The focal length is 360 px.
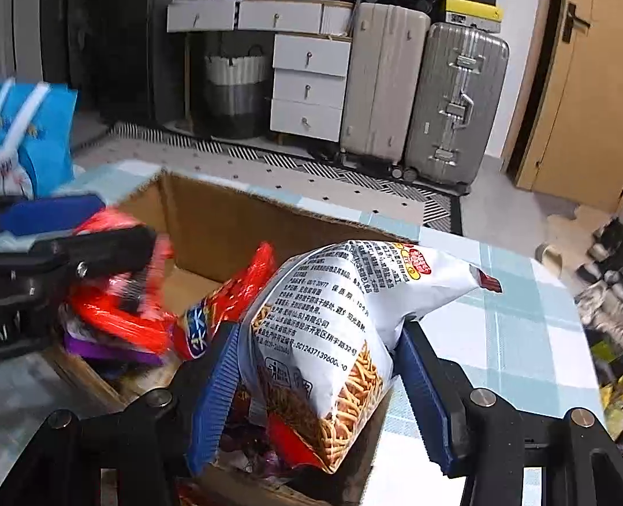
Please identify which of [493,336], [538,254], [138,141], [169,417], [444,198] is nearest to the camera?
[169,417]

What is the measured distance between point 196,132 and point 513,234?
1.686 metres

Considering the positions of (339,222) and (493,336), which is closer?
(339,222)

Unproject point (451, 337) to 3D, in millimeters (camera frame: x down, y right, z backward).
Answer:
(72, 118, -279)

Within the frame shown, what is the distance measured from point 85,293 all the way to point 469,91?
149.5 centimetres

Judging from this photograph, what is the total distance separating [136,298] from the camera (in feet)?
0.477

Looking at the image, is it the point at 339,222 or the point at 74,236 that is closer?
the point at 74,236

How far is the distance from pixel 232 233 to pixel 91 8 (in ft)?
7.736

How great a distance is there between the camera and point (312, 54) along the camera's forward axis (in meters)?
1.388

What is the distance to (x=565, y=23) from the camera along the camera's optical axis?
43.65 inches

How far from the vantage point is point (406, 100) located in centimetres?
137.5

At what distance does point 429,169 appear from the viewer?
1.497 meters

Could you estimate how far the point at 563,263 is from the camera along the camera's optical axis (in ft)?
3.885

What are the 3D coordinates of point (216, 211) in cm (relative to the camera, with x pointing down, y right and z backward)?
(-3.0, -7.0, -25.3)

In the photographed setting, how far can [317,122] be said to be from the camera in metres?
1.586

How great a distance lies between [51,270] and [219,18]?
1.711m

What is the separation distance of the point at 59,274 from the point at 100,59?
235.3cm

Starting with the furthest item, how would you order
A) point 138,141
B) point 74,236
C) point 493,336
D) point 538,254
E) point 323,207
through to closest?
1. point 138,141
2. point 538,254
3. point 323,207
4. point 493,336
5. point 74,236

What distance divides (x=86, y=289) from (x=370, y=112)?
1.518m

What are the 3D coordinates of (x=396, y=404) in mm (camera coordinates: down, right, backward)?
(106, 59, -227)

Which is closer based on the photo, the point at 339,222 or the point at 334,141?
the point at 339,222

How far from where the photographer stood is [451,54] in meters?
1.182

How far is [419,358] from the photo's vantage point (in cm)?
8.7
